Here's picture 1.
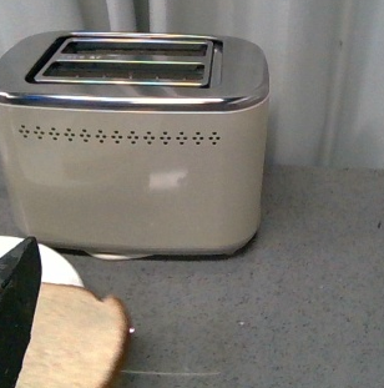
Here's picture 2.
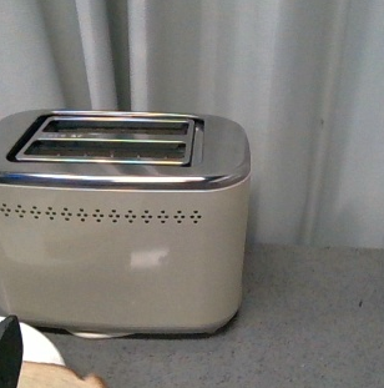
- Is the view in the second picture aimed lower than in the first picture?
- No.
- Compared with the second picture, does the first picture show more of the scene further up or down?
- Down.
